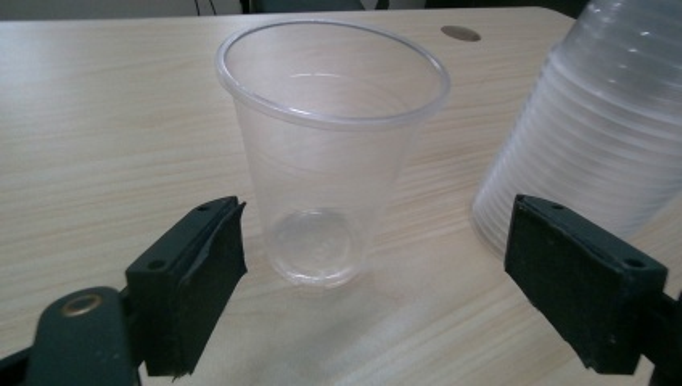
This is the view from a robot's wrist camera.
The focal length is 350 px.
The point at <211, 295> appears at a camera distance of 0.079 m.
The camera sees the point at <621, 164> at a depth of 0.126 m.
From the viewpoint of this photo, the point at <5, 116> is 0.214 m away.
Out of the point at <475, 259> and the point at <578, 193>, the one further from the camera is the point at <475, 259>.
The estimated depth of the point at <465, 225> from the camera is 0.194 m.
